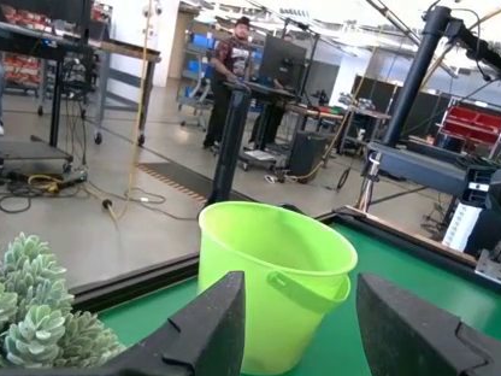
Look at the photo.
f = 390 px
distance left right from fingers to the lime green basket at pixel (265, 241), in metres? Just the number. Positive means right. -0.013
What's the depth to the lime green basket, in metres? Just the number. 0.429
